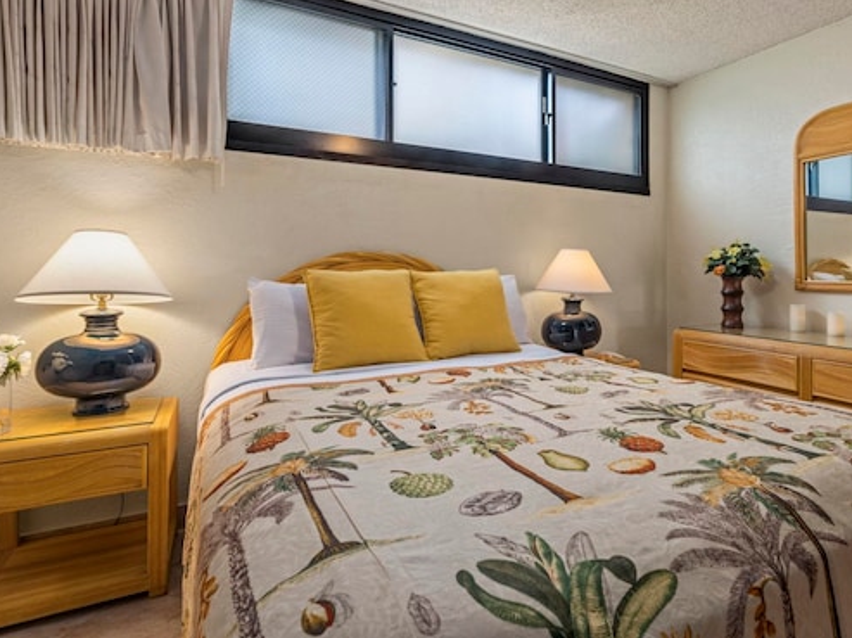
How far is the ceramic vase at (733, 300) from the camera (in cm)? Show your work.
Opposite edges: (732, 276), (732, 331)
Physical span ≈ 33.5 cm
Apparent span = 331 − 276 = 55 px
Focal length ≈ 520 px
Distance from the camera = focal length × physical span ÷ apparent span = 520 × 33.5 ÷ 55 = 316.7 cm
